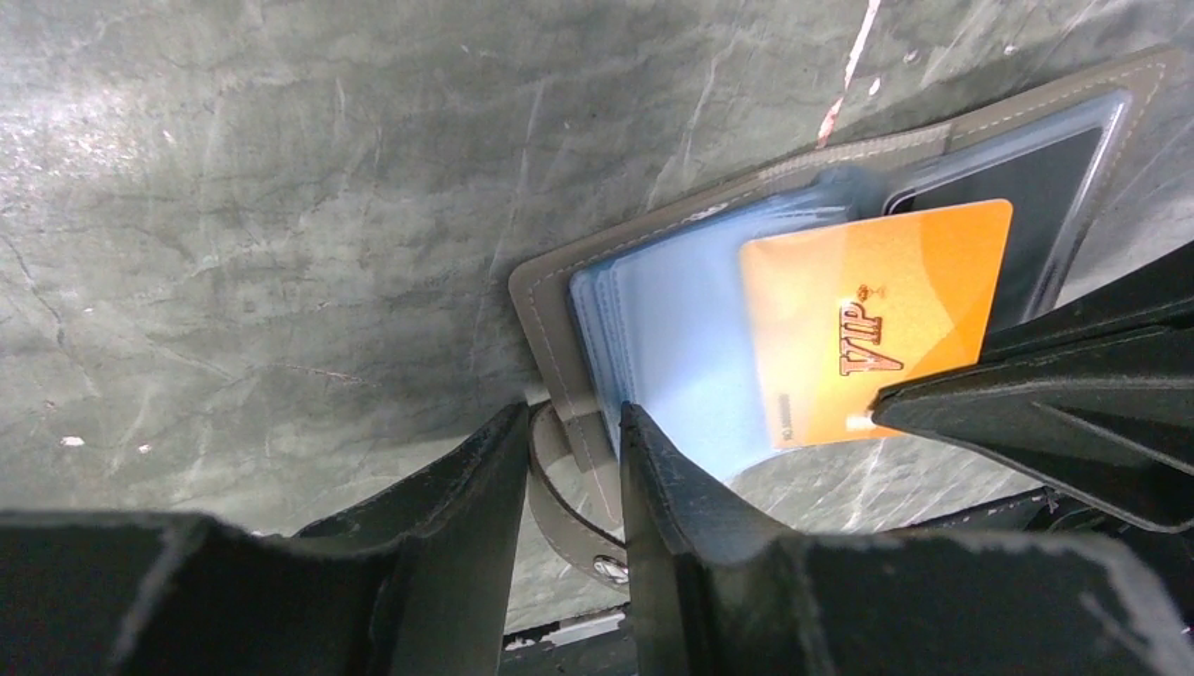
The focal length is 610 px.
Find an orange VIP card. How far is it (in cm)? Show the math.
Location: (868, 289)
Opposite edges: (753, 347), (988, 310)
Size in the image = sqrt((988 - 753)^2 + (347 - 310)^2) = 238 px
Actual size: about 5.8 cm
Depth = focal length * actual size / size in the image = 610 * 5.8 / 238 = 14.9 cm
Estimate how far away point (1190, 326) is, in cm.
13.4
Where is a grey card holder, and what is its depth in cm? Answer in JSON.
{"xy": [1055, 130], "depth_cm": 15.0}
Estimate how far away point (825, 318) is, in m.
0.148
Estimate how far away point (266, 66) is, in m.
0.089
